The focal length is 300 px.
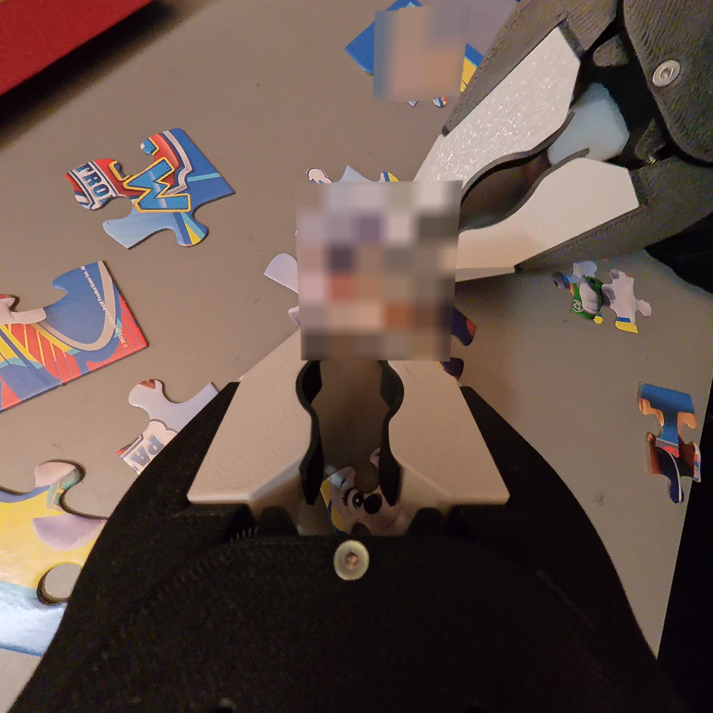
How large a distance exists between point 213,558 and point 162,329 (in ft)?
0.376

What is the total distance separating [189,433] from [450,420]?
0.070m

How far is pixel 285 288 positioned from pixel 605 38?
0.144 metres

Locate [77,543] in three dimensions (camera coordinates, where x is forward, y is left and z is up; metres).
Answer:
(0.111, 0.103, -0.069)

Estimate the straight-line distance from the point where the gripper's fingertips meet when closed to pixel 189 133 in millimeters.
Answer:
134

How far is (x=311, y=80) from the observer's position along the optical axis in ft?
0.602

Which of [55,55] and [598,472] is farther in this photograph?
[598,472]

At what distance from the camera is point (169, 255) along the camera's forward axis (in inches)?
5.57

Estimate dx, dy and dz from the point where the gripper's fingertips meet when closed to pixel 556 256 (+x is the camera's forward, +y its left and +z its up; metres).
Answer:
(-0.038, -0.076, 0.024)

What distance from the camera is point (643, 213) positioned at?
102mm

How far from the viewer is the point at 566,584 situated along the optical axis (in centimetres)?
5.1

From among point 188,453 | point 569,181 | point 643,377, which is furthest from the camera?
point 643,377

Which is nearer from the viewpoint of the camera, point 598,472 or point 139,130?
point 139,130

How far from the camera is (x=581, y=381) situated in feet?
0.618

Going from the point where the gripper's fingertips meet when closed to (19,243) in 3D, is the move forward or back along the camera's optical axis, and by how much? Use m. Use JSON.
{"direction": "back", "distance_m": 0.026}

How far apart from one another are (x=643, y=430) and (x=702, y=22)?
20.0cm

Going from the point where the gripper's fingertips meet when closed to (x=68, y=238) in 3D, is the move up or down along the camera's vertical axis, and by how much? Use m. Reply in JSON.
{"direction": "up", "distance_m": 0.038}

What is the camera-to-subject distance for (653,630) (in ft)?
0.538

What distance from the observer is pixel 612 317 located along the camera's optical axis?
0.207 meters

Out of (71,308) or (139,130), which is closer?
(71,308)

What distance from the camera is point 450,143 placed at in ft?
0.367

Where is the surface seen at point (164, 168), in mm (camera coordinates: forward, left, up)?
(149, 95, 94)

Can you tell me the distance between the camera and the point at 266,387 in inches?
3.69

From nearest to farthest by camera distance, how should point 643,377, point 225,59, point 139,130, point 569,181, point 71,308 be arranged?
point 569,181 → point 71,308 → point 139,130 → point 225,59 → point 643,377

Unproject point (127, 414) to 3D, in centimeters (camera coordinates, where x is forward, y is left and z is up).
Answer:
(12.4, 9.5, -2.4)

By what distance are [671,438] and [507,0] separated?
0.369 metres

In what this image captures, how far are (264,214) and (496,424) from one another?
14.9 cm
